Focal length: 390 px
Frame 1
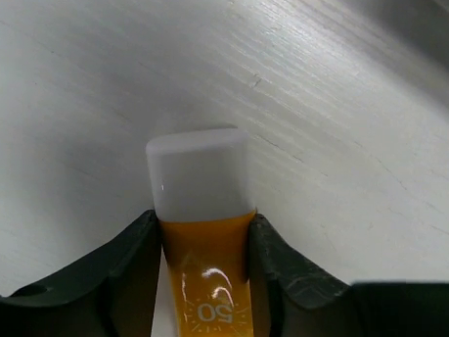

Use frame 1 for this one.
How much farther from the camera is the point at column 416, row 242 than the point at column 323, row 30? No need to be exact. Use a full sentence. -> Depth-wise, the point at column 416, row 242 exceeds the point at column 323, row 30 by 37 millimetres.
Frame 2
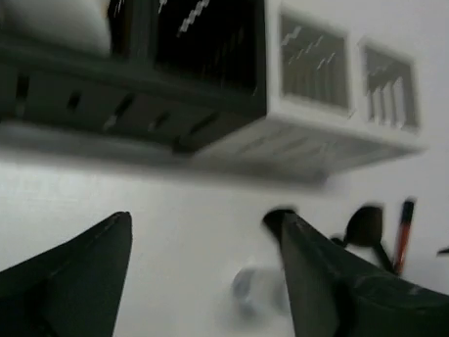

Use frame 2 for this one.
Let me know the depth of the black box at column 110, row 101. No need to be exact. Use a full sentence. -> As far as I can tell, the black box at column 110, row 101 is 250 millimetres from the camera.
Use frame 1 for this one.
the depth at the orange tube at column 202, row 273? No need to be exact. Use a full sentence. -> The distance between the camera and the orange tube at column 202, row 273 comes out to 136 millimetres.
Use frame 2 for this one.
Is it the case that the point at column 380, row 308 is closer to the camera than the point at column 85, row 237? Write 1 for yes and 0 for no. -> 1
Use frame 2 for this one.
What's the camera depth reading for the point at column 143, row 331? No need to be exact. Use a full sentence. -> The distance from the camera to the point at column 143, row 331 is 329 millimetres.
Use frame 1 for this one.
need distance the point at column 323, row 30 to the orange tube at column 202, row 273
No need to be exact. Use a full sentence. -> The direct distance between the point at column 323, row 30 and the orange tube at column 202, row 273 works out to 90 millimetres.
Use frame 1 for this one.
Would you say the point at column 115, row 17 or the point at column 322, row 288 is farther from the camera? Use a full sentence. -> Comparing the point at column 322, row 288 and the point at column 115, row 17, the more distant object is the point at column 115, row 17.
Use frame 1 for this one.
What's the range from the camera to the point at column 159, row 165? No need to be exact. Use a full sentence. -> The distance from the camera to the point at column 159, row 165 is 126 millimetres.
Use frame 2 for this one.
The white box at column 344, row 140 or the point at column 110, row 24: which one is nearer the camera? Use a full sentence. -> The nearer to the camera, of the white box at column 344, row 140 and the point at column 110, row 24, is the point at column 110, row 24.
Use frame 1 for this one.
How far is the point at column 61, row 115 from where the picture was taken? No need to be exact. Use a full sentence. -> From the lens, the point at column 61, row 115 is about 129 millimetres away.
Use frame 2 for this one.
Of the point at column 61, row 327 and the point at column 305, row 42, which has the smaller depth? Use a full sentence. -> The point at column 61, row 327 and the point at column 305, row 42 differ in depth, and the closer of them is the point at column 61, row 327.
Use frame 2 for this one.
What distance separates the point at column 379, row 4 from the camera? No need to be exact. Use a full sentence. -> In camera coordinates, the point at column 379, row 4 has a depth of 601 millimetres.
